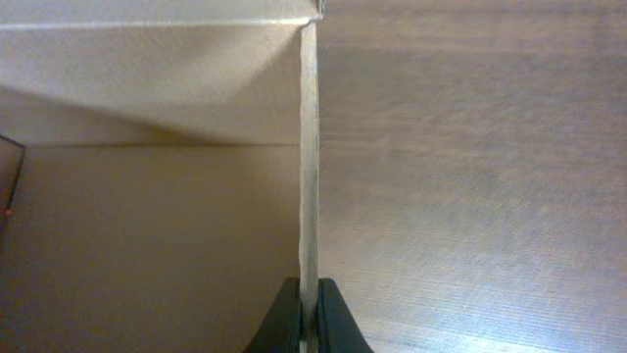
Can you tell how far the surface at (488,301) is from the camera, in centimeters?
25.6 cm

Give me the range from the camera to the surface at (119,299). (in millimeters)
186 mm

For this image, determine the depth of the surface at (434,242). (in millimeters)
267 mm

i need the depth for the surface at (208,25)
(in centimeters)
10.1 cm

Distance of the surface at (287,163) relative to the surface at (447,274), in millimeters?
170 mm

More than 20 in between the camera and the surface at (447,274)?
no

